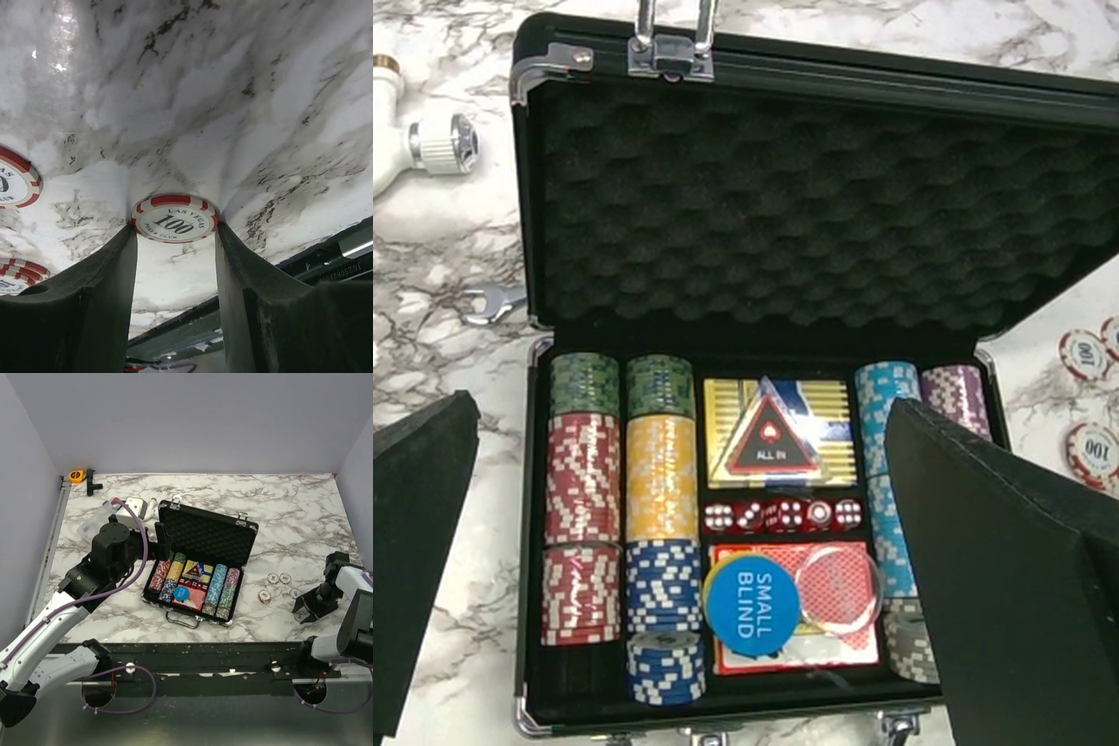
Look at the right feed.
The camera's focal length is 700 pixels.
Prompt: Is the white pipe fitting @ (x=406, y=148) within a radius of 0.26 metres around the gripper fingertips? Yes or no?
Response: no

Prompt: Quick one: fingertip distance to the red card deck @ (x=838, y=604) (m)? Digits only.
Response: 0.280

